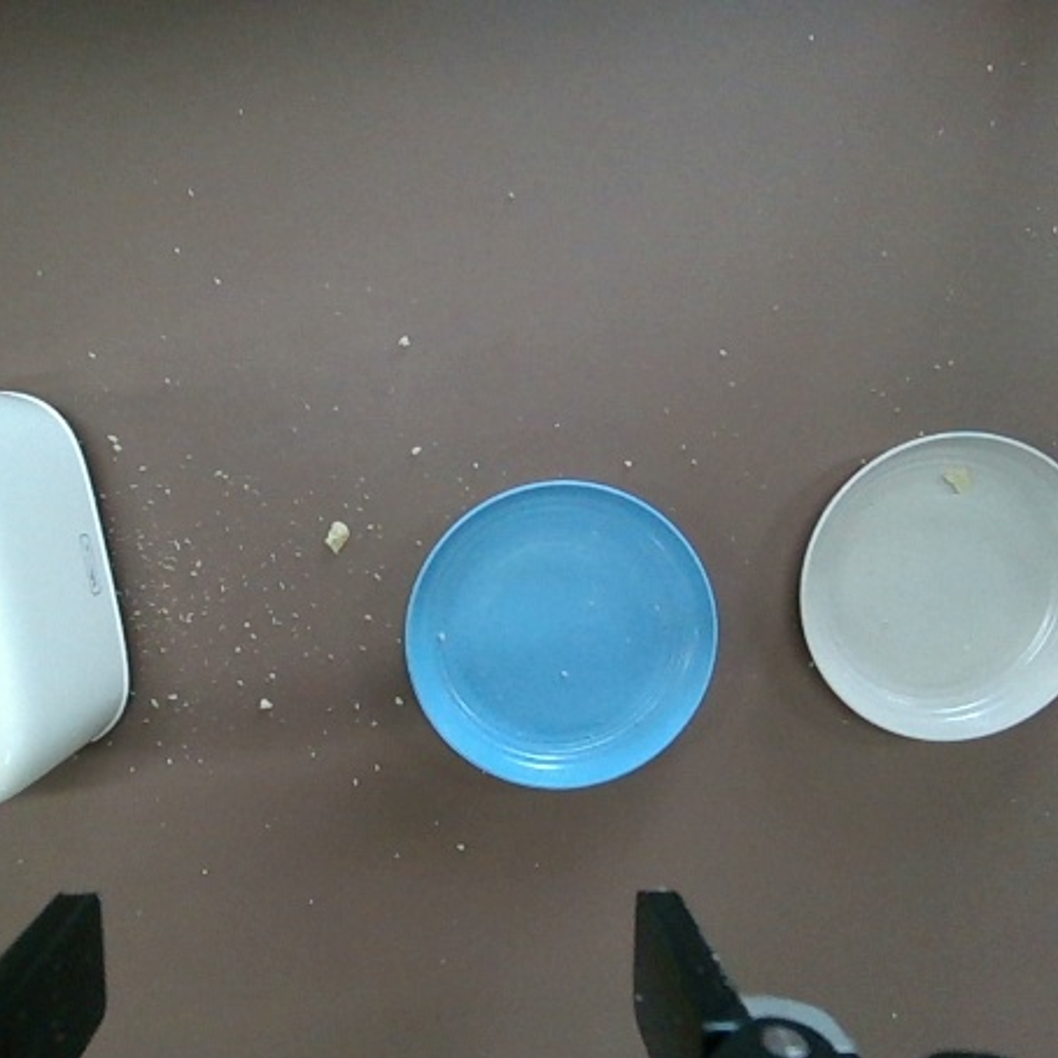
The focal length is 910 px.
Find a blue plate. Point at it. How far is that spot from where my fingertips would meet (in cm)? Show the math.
Where the fingertips would meet: pixel (373, 910), depth ≈ 16.4 cm
Blue plate: pixel (565, 611), depth ≈ 58.7 cm
Forward = object depth - fingertip depth = 58.7 - 16.4 = 42.3 cm
Right of the fingertips ≈ 9.8 cm
Down from the fingertips ≈ -3.5 cm
Total distance = √(forward² + right² + down²) = √(42.3² + 9.8² + (-3.5)²) = 43.6 cm
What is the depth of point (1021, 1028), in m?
0.623
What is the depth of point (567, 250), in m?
0.568
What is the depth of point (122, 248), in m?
0.568
